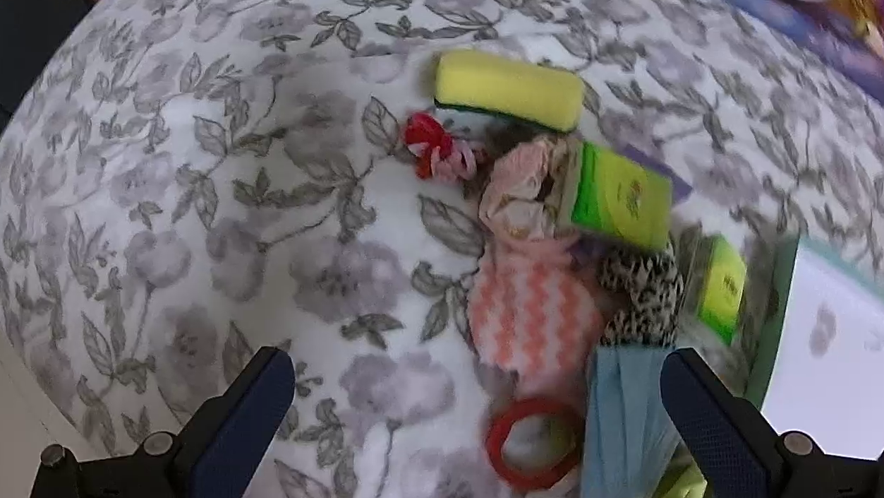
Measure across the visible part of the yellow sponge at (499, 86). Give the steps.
Physical size ≈ 9.1 cm
Edge pixels: (436, 73), (581, 103)
Size in pixels = sqrt((581 - 436)^2 + (103 - 73)^2) = 148 px
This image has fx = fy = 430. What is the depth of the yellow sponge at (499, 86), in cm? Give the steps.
Depth = focal length * physical size / size in pixels = 430 * 9.1 / 148 = 26.4 cm
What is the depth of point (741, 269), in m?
0.251
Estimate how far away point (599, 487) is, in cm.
18.3
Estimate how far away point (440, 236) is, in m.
0.276
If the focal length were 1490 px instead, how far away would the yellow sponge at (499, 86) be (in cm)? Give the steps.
Depth = focal length * physical size / size in pixels = 1490 * 9.1 / 148 = 91.6 cm
